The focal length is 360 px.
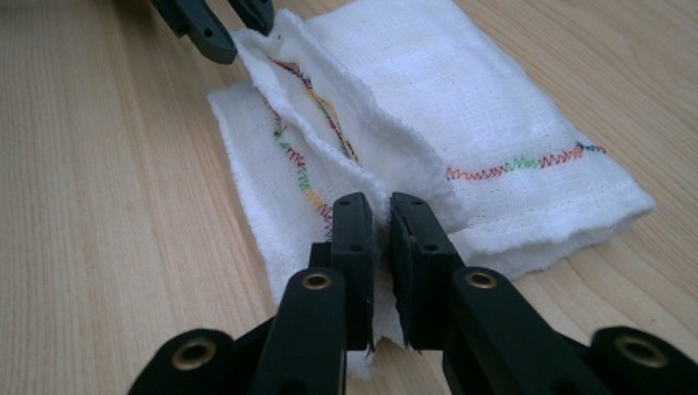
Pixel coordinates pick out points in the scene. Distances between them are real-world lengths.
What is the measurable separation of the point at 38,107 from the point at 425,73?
0.194m

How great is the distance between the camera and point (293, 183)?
0.132m

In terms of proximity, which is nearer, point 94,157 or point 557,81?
point 94,157

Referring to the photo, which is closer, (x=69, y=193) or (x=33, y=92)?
(x=69, y=193)

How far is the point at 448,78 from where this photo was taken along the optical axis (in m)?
0.144

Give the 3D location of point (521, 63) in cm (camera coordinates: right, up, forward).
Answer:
(9.7, 7.5, 19.9)

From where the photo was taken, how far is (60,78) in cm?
19.3

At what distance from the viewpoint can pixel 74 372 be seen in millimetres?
122

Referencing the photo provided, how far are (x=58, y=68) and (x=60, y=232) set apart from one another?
0.354 feet

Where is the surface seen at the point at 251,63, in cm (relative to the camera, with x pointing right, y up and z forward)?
(-3.8, 5.3, 14.0)

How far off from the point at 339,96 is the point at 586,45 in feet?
0.581

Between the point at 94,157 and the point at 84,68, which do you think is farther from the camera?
the point at 84,68

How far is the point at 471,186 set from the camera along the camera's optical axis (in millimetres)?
128

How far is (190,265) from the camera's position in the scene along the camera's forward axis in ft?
0.461

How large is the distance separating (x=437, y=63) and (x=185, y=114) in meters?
0.124

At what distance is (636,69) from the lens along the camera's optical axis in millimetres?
196

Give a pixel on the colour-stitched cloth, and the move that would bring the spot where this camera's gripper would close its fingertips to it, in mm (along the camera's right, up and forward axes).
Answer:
(412, 91), offset (17, 49, 31)

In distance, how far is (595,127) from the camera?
0.176m
